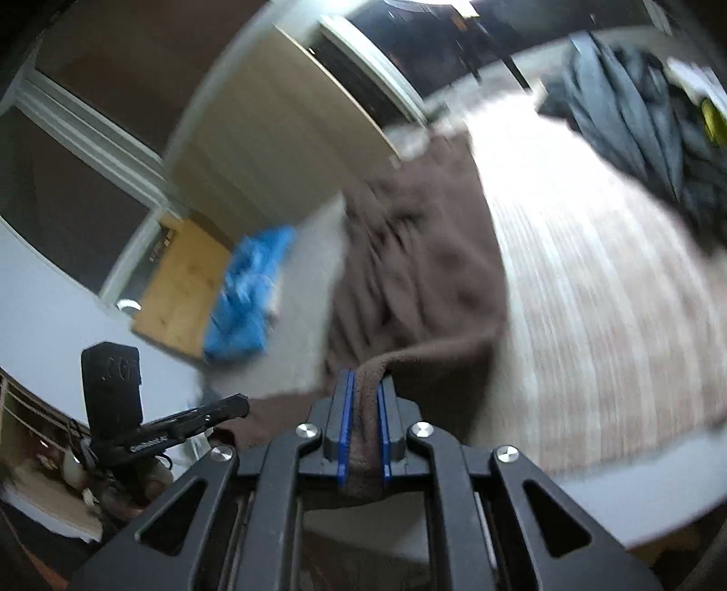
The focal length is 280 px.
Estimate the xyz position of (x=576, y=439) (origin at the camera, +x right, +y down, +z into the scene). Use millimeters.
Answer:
(158, 103, 141)

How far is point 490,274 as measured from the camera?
0.808 ft

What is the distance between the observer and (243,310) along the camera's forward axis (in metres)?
0.546

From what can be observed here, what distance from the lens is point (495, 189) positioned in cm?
31.1

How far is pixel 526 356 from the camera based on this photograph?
0.204m

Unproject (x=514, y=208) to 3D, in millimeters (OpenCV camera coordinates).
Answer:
(176, -107, 278)

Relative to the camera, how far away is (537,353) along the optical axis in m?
0.197

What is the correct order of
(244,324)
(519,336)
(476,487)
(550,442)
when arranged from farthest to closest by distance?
(244,324), (519,336), (550,442), (476,487)

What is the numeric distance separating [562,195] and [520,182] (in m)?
0.063

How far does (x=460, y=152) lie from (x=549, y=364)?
1.123 feet

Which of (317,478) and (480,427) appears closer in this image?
(317,478)

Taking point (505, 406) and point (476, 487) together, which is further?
point (505, 406)

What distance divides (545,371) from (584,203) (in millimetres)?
185

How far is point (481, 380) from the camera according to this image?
22.0 centimetres

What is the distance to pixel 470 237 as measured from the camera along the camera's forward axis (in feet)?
0.924

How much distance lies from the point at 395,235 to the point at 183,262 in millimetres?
624

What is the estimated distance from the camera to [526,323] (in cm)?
21.6

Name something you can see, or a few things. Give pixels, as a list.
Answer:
- white table (636,505)
